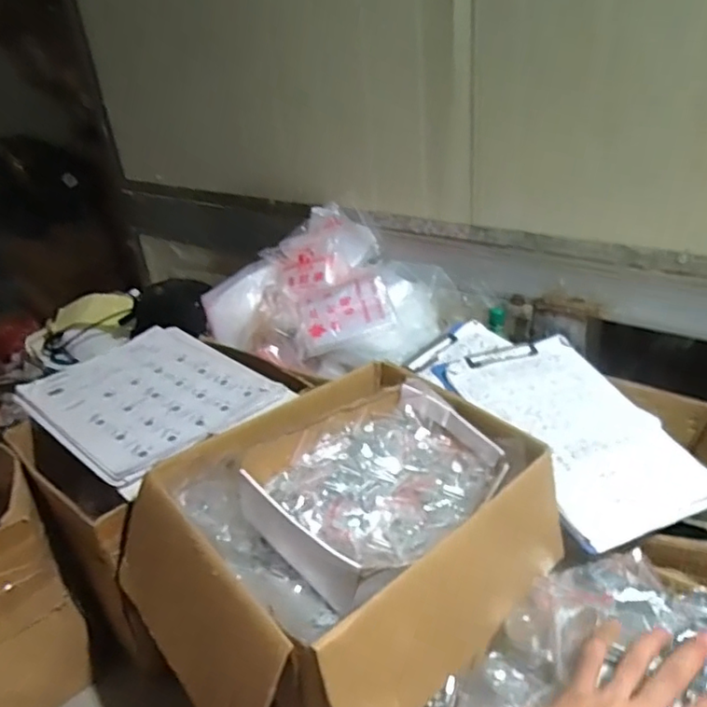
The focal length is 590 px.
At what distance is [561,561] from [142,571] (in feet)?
1.343

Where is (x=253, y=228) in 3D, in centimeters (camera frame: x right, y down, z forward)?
(-23.0, -28.5, 135.3)

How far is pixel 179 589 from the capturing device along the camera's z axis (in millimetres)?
491

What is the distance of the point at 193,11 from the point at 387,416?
0.949 meters

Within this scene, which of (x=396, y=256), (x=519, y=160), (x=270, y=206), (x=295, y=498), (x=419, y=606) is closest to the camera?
(x=419, y=606)

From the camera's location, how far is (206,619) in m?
0.461

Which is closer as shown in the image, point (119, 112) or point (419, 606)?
point (419, 606)

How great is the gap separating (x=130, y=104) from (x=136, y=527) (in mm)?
1009

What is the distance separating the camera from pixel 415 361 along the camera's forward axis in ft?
2.623

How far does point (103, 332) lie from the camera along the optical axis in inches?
50.28

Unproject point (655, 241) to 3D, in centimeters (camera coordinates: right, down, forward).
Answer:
(37.0, -13.8, 72.5)

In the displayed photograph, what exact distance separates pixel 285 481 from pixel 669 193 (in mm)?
553

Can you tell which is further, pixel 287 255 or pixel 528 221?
pixel 287 255

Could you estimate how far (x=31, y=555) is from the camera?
59.5cm

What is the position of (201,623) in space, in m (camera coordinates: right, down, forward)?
(-0.119, 0.213, 0.466)

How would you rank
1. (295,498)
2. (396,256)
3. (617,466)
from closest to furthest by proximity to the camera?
1. (295,498)
2. (617,466)
3. (396,256)

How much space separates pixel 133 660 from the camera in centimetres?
64.9

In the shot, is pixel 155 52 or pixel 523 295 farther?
pixel 155 52

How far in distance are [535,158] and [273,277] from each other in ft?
1.471

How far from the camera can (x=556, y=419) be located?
0.730 meters

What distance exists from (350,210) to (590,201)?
1.310ft

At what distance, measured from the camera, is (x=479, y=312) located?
3.010 feet

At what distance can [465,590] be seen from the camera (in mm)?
500
